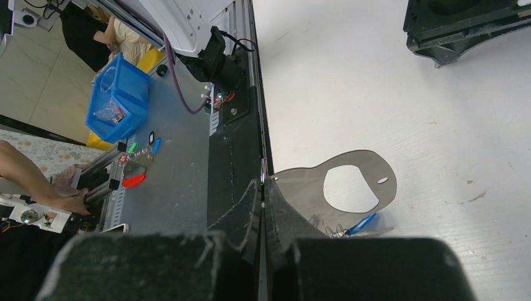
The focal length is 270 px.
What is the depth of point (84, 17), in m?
2.177
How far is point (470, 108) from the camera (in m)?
0.296
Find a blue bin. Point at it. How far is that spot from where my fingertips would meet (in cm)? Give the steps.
Where the fingertips would meet: at (263, 185), depth ≈ 14.9 cm
Blue bin: at (122, 81), depth ≈ 78.4 cm
Ahead = object depth - fingertip depth = 78.4 - 14.9 = 63.5 cm
Right of the fingertips ≈ -41.7 cm
Down from the fingertips ≈ -22.5 cm
Distance = sqrt(ahead^2 + right^2 + down^2) = sqrt(63.5^2 + (-41.7)^2 + (-22.5)^2) = 79.2 cm
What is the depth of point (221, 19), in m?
0.743
